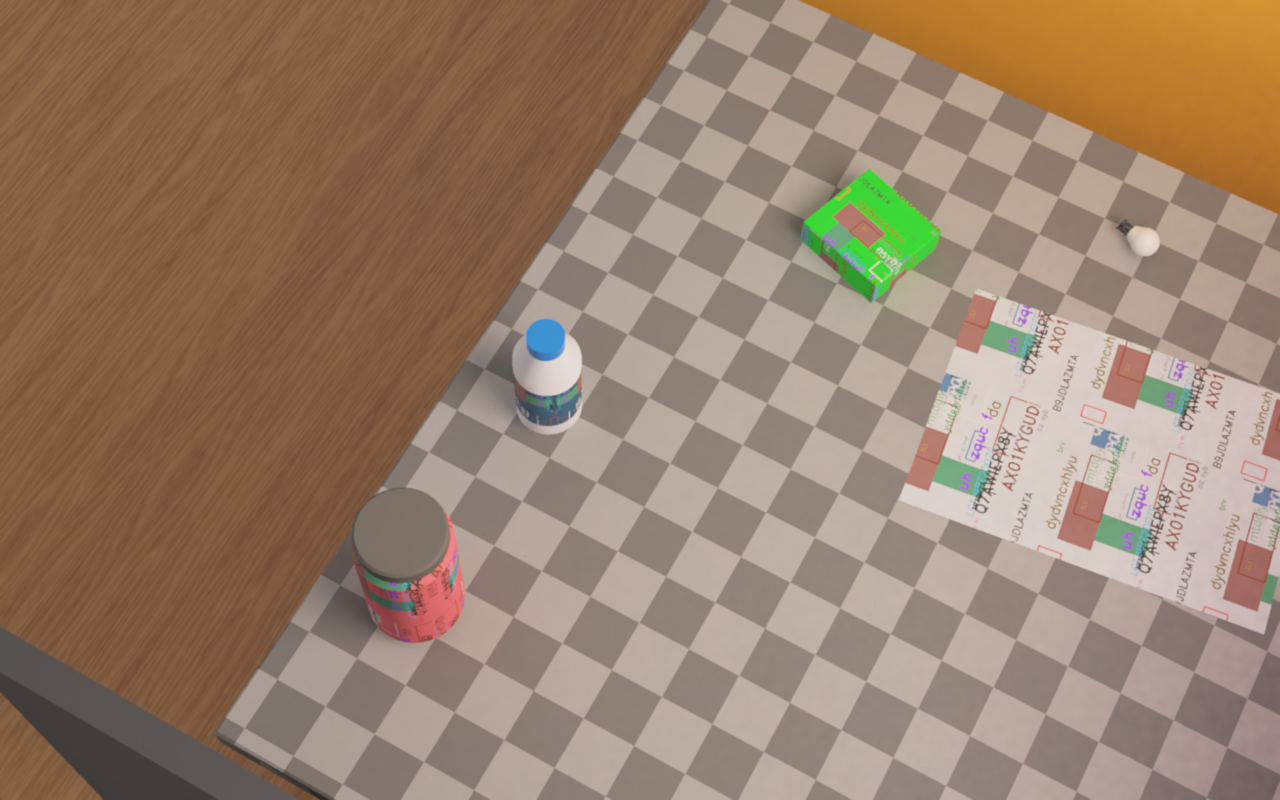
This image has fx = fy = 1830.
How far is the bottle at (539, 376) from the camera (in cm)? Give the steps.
Actual size ≈ 5.2 cm
Edge pixels: (513, 376), (581, 376)
Apparent size = 581 − 513 = 68 px
Distance from the camera = focal length × actual size / apparent size = 1830 × 5.2 / 68 = 139.9 cm
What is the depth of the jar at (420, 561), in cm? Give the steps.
Actual size ≈ 7.1 cm
Edge pixels: (358, 577), (457, 553)
Apparent size = √((457 − 358)² + (577 − 553)²) = 102 px
Distance from the camera = focal length × actual size / apparent size = 1830 × 7.1 / 102 = 127.4 cm
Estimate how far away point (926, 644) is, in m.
1.40
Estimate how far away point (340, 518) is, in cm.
238.2
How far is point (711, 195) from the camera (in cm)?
157.8
